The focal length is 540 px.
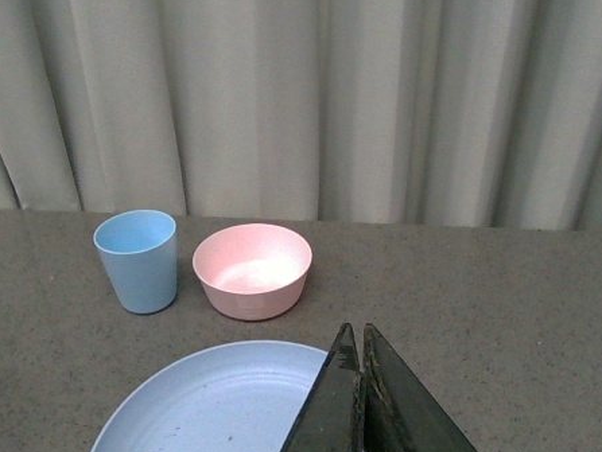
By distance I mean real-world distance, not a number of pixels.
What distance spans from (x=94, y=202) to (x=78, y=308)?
207 mm

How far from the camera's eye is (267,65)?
0.575 metres

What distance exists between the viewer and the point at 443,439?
71 millimetres

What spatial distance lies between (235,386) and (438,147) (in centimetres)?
39.3

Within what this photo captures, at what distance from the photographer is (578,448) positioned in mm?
406

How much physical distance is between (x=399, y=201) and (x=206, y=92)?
0.272m

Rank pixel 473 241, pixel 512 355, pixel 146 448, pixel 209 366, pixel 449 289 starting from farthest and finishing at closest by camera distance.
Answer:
pixel 473 241
pixel 449 289
pixel 512 355
pixel 209 366
pixel 146 448

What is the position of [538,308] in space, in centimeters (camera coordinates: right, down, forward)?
(24.0, 8.4, 54.4)

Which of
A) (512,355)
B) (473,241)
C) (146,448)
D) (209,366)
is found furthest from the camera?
(473,241)

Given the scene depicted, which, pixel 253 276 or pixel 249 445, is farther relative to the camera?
pixel 253 276

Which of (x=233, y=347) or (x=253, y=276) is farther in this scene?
(x=253, y=276)

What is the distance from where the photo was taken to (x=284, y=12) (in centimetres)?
55.4

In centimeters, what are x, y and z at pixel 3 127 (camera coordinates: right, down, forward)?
(-35.3, -11.8, 62.9)

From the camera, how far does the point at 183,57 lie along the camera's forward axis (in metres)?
0.600

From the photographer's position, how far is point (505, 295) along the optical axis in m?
0.563

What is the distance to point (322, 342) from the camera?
504 millimetres

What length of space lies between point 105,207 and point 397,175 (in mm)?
386

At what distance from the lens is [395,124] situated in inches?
24.46

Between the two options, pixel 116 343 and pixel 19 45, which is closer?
pixel 116 343

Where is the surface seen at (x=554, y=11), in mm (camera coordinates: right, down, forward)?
(275, -233, 574)

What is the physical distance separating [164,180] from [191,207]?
5.8cm

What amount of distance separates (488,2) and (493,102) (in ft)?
0.358

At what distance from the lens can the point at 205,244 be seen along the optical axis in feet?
1.867
